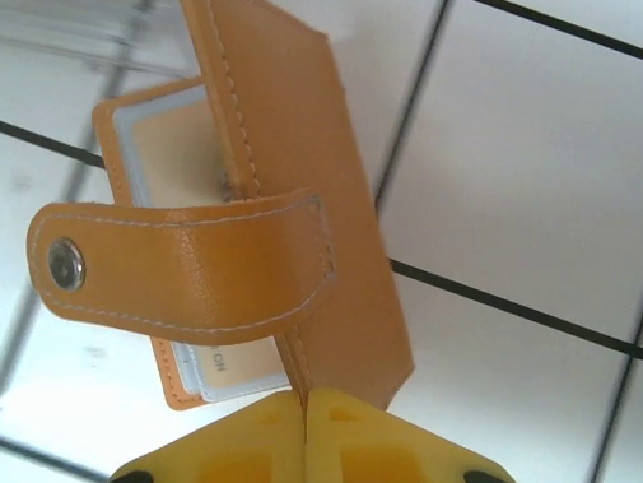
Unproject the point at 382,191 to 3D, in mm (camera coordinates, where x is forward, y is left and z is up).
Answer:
(173, -21, 17)

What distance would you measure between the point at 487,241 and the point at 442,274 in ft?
0.063

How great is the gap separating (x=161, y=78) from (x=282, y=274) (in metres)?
0.122

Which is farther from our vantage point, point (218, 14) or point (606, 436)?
point (606, 436)

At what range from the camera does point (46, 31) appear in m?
0.168

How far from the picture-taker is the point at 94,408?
164 millimetres

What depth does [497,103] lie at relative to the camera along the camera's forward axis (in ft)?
0.581

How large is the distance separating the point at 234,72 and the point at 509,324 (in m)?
0.131

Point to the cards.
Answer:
[171,165]

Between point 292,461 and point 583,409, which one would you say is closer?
point 292,461

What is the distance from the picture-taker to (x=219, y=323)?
72 mm

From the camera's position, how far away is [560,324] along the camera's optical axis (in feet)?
0.576

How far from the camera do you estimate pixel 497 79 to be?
17.7 cm

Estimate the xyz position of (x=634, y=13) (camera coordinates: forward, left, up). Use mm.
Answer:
(181, -111, 81)

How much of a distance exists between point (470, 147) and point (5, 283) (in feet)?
0.543

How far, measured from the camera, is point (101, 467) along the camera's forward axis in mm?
164

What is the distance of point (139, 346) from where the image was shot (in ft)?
0.545
